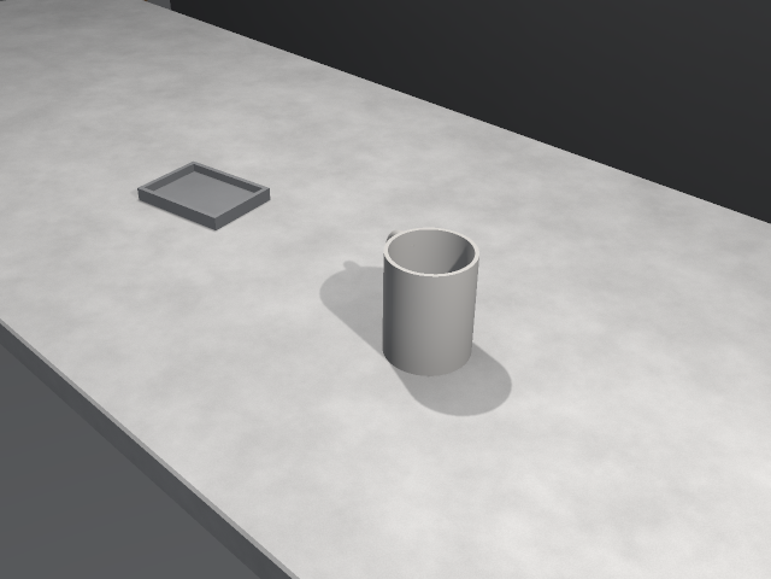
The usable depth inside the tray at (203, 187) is 0.3 inches.
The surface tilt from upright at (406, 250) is 0°.
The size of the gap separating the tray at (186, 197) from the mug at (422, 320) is 7.4 inches.
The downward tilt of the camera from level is 33°.
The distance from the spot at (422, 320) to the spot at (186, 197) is 13.3 inches.
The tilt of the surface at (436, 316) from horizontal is 90°.
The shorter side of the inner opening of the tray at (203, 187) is 2.5 inches.
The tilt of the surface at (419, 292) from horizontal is 90°.
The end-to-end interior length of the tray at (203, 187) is 3.6 inches.
